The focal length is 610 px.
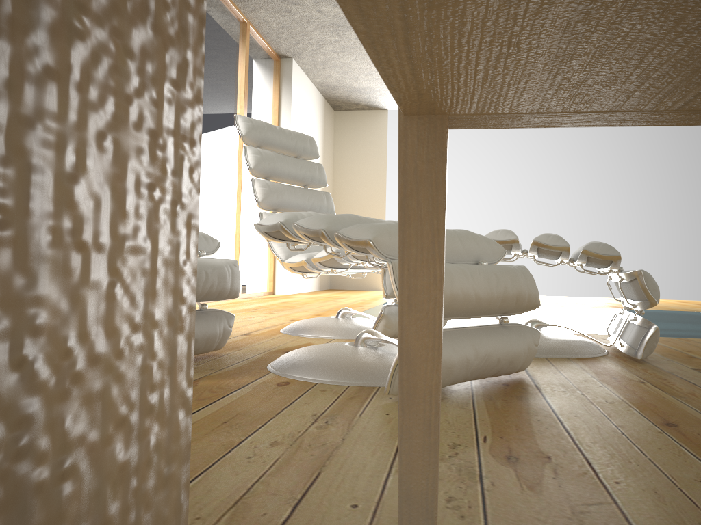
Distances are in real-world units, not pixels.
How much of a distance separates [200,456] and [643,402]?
98cm

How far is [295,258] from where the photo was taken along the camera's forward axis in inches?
98.7

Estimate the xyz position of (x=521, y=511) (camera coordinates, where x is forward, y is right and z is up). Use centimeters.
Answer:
(71, 20, -31)

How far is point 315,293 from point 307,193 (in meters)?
3.90

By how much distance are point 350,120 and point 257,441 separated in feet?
24.9

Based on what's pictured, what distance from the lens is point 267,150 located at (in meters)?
2.77

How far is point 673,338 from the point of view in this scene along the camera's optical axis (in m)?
2.79

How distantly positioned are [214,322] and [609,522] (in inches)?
52.0

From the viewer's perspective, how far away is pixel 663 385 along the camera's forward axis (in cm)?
155

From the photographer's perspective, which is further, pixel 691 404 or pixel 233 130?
pixel 233 130

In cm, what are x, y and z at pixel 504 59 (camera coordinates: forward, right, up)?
(31, 8, 9)

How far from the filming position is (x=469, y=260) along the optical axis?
5.27 feet

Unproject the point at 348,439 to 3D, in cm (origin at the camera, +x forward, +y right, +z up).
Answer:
(99, 0, -32)

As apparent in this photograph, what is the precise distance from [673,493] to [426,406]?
0.54 metres

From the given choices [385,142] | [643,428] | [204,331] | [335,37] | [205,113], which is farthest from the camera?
[385,142]

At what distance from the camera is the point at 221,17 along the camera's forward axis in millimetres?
4801

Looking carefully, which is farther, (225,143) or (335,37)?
(335,37)

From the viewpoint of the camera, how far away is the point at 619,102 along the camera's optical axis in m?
0.38

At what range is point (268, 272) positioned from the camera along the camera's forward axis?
19.9 feet

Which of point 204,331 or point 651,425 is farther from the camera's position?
point 204,331

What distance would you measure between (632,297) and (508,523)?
5.32 ft

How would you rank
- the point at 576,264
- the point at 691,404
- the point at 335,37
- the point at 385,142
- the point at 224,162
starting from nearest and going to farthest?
the point at 691,404 → the point at 576,264 → the point at 224,162 → the point at 335,37 → the point at 385,142

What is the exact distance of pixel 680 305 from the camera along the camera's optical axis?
609 cm
